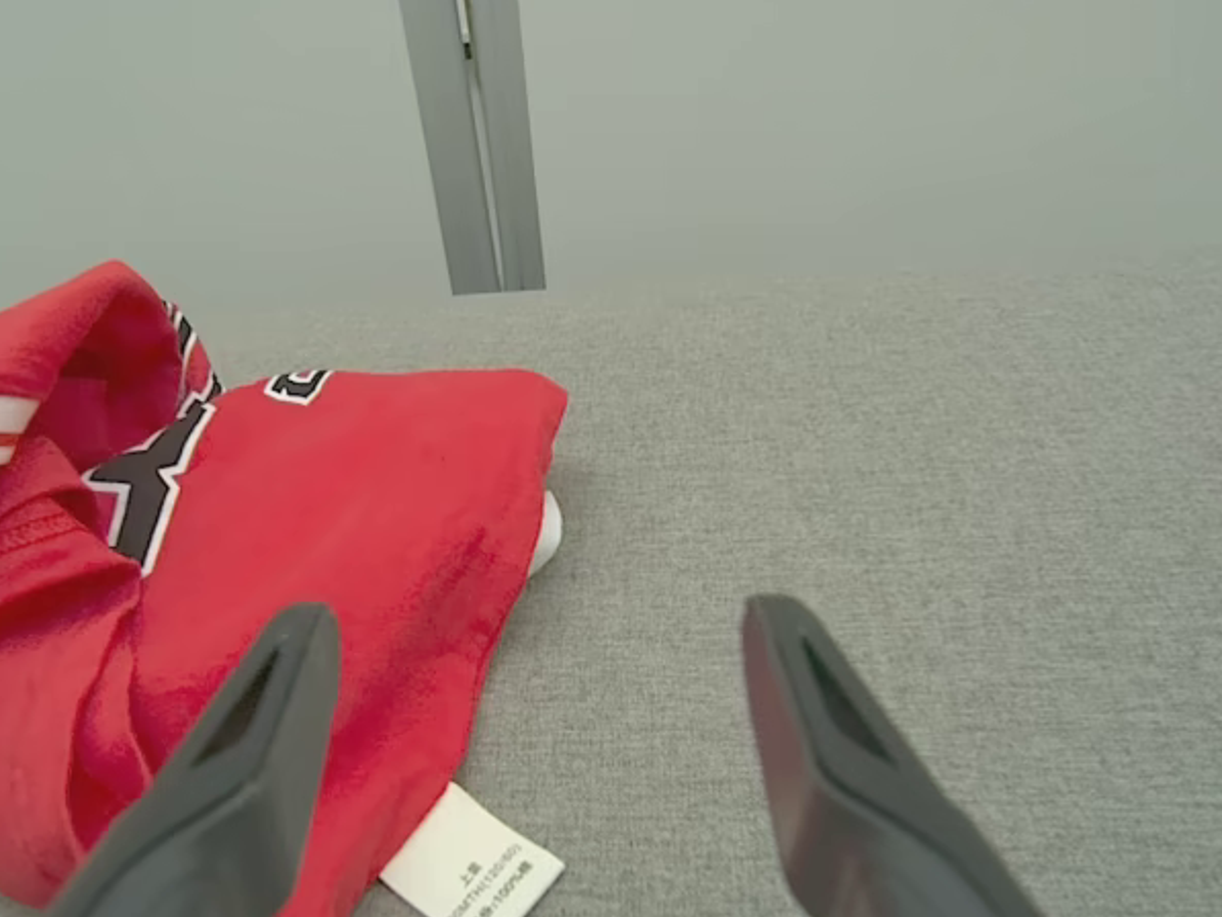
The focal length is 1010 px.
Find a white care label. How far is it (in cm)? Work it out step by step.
Pixel: (469, 872)
Endpoints: (416, 829), (527, 914)
Size in pixels = sqrt((527 - 416)^2 + (914 - 829)^2) = 140 px
Physical size: about 3.0 cm
Distance = focal length * physical size / size in pixels = 1010 * 3.0 / 140 = 21.6 cm
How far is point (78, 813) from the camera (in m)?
0.187
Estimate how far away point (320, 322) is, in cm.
45.7
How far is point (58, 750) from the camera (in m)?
0.194
